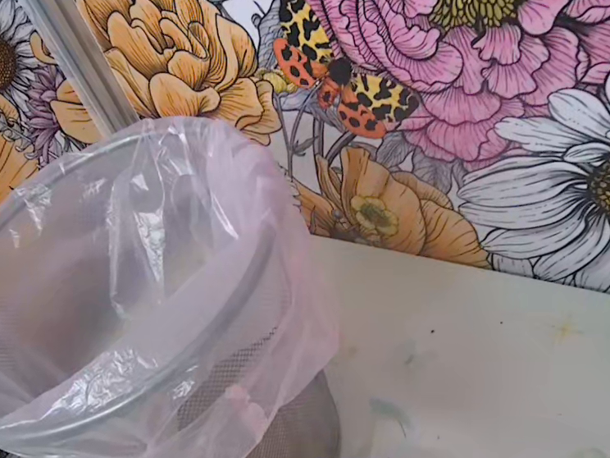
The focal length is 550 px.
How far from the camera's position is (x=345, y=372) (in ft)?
1.90

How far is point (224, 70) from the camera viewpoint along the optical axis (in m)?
0.64

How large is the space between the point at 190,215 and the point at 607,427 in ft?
1.28

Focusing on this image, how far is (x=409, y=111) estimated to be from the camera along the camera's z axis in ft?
1.81

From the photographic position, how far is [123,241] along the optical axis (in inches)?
18.10

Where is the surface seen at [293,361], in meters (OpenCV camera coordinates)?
(-0.008, 0.082, 0.349)

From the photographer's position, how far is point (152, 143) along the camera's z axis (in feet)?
1.45

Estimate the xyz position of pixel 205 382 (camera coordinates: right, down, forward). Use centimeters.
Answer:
(-5.6, 8.1, 29.4)

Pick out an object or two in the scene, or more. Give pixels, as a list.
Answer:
- bin [308, 428]

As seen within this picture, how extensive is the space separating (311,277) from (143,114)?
18.68 inches

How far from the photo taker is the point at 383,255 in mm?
675

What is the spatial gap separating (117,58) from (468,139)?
439mm

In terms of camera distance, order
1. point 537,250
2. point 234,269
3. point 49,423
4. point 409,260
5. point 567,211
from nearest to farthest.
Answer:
point 49,423 < point 234,269 < point 567,211 < point 537,250 < point 409,260

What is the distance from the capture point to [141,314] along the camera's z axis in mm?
472

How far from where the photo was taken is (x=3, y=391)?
35.8cm

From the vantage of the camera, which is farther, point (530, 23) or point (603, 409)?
point (603, 409)

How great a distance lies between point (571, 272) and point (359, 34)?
1.017 feet

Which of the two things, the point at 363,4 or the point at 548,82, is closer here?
the point at 548,82
